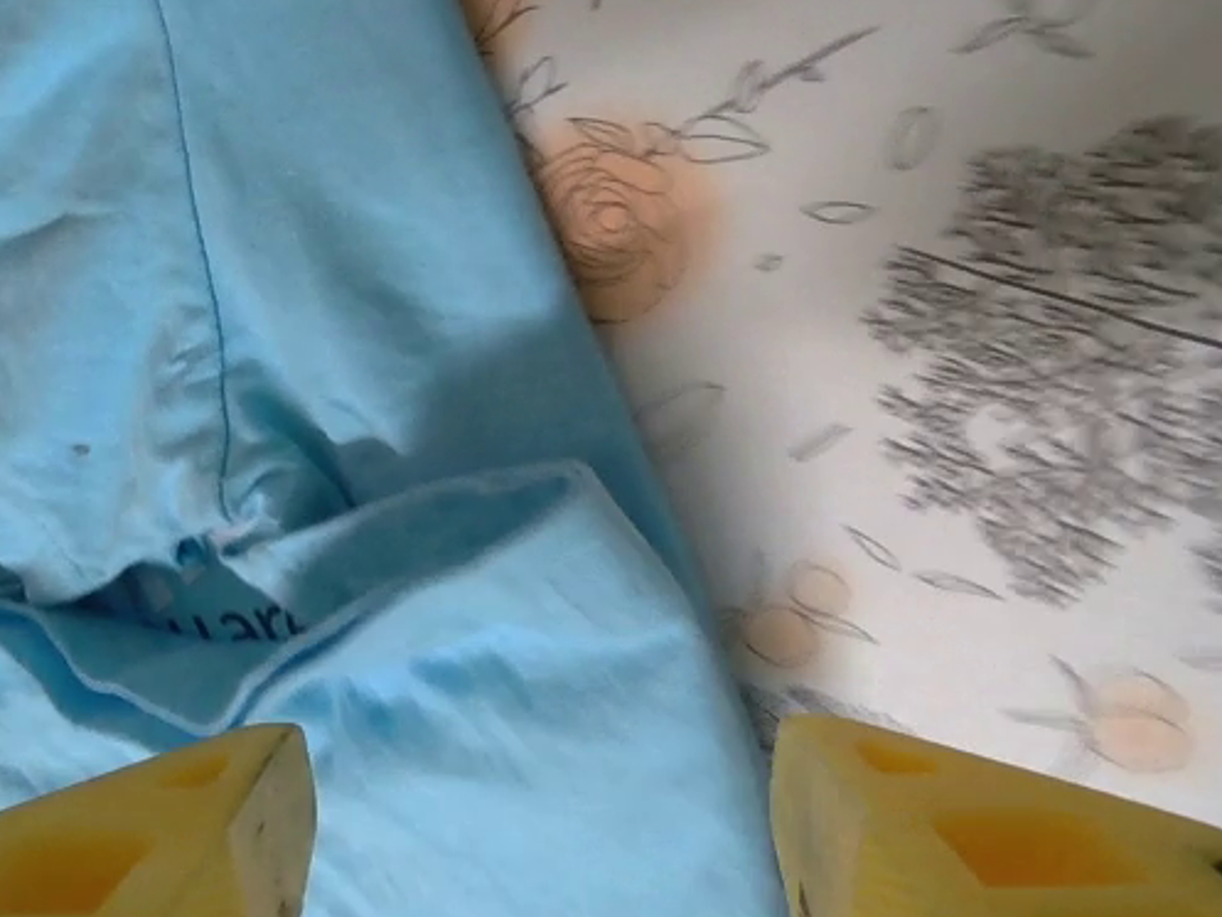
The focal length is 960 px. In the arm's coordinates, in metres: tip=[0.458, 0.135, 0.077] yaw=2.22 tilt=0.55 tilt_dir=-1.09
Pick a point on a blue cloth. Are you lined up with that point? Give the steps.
Blue cloth: pixel (197, 374)
Spot straight below the gripper: (750, 514)
Offset right in the picture ≈ -0.103 m
Offset up in the picture ≈ 0.008 m
Picture right, in the arm's axes = (cos(yaw), sin(yaw)) = (cos(2.22), sin(2.22)) = (-0.605, 0.797)
Picture up, in the arm's axes = (-sin(yaw), cos(yaw)) = (-0.797, -0.605)
Move = offset right × picture right + offset up × picture up = -0.103 × (-0.605, 0.797) + 0.008 × (-0.797, -0.605) = (0.056, -0.087) m
Target = tip + move = (0.458, 0.135) + (0.056, -0.087) = (0.514, 0.048) m
Length of the move = √(0.056² + (-0.087)²) = 0.103 m
Lined up (within 0.02 m)? 0.103 ≥ 0.02, so no
